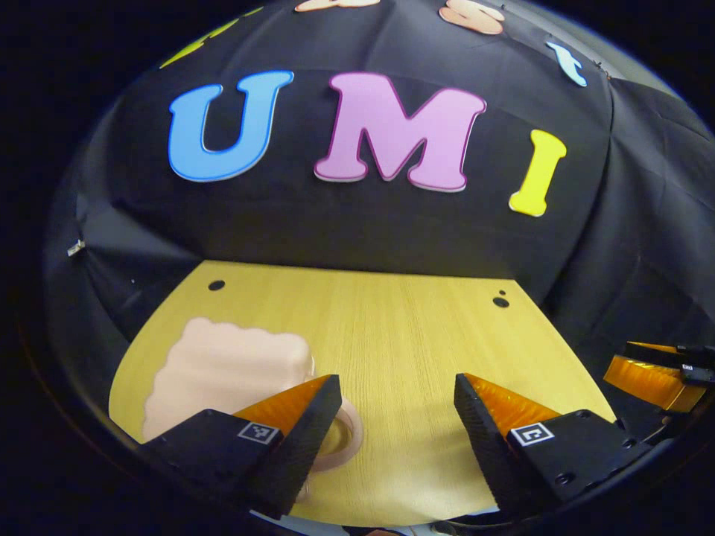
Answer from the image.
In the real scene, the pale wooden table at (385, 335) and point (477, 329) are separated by 24 cm, point to point.
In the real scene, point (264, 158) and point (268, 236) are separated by 25 cm, point to point.
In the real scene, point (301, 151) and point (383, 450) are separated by 65 cm, point to point.
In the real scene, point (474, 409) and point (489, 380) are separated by 42 cm, point to point.
